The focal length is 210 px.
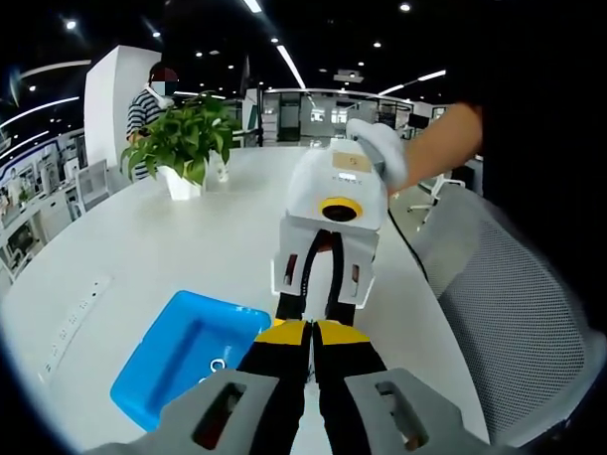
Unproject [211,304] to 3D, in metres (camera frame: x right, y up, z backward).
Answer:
(-0.108, -0.089, -0.215)

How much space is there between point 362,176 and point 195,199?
2.075 feet

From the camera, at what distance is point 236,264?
343 millimetres

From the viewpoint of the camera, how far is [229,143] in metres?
0.58

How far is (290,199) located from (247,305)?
0.19m

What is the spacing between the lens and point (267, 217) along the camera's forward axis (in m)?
0.51

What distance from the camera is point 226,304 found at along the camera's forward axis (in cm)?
20.7

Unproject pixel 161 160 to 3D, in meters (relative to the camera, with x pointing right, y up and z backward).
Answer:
(-0.392, 0.182, -0.458)

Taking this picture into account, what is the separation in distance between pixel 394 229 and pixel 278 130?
603.1 cm

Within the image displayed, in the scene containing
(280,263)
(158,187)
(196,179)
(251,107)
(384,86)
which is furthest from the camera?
(384,86)

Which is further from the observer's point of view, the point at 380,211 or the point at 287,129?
the point at 287,129

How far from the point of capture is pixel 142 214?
20.37 inches

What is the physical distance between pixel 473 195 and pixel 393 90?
6.34 m

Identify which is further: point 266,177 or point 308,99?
point 308,99

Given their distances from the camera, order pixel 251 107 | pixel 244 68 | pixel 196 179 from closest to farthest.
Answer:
pixel 196 179 < pixel 244 68 < pixel 251 107

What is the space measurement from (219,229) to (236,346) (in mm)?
294

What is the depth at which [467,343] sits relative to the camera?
193 millimetres

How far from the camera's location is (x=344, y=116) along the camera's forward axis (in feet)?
17.42

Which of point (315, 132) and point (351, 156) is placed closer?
point (351, 156)

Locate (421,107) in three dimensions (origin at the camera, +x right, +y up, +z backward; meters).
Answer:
(3.487, 3.563, -4.748)

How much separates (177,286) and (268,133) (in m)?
6.20

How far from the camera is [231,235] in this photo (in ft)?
1.39

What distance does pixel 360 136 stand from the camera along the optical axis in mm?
138
